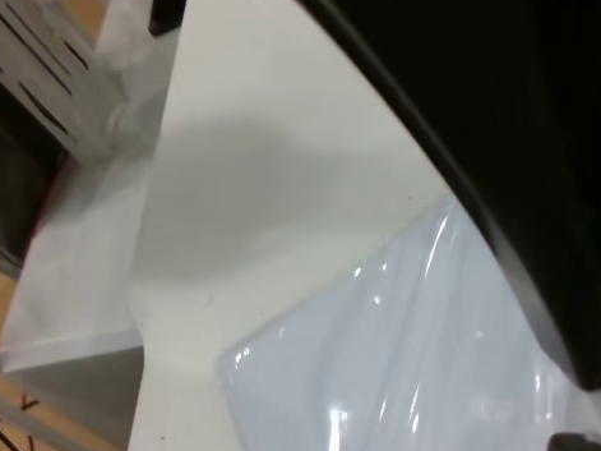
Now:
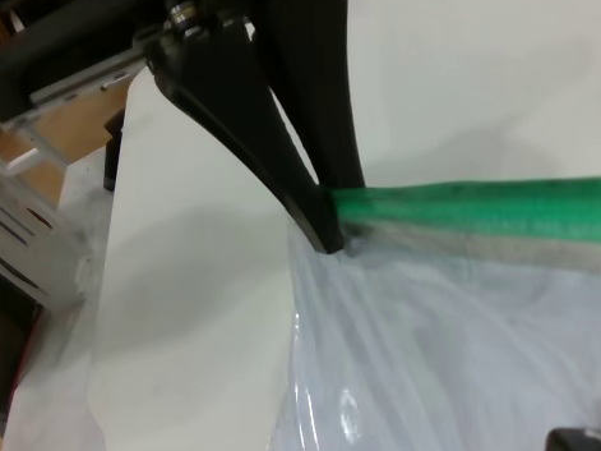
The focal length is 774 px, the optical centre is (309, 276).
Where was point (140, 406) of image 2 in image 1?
[202, 326]
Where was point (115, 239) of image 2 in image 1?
[182, 112]
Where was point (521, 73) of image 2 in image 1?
out of view
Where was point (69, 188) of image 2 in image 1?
[110, 24]
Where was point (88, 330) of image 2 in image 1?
[118, 188]
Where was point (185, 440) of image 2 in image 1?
[255, 380]
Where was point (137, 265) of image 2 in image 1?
[207, 150]
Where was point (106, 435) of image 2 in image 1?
[158, 350]
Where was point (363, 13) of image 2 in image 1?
out of view
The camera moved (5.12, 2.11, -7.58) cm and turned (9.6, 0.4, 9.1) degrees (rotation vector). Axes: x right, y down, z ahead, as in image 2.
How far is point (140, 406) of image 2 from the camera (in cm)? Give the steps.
Same point in image 1: (202, 326)
Lens distortion: small
Corrected for the turn = (202, 326) rotated by (-9.6, -0.4, -9.1) degrees = (214, 476)
Shift in x = 214 - 140 = 74 px
Pixels from centre = 214 - 309 = -95 px
Depth = (focal length × move right - pixels from centre × move ahead) / shift = (774 × 5.12 - (-95) × (-7.58)) / 74 = (3962.88 - 720.1) / 74 = 3242.78 / 74 = 43.8 cm
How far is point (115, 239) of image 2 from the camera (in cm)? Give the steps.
Same point in image 1: (182, 112)
Lens distortion: small
Corrected for the turn = (182, 112) rotated by (-9.6, -0.4, -9.1) degrees = (165, 265)
Shift in x = 165 - 115 = 50 px
Pixels from centre = 165 - 309 = -144 px
Depth = (focal length × move right - pixels from centre × move ahead) / shift = (774 × 5.12 - (-144) × (-7.58)) / 50 = (3962.88 - 1091.52) / 50 = 2871.36 / 50 = 57.4 cm
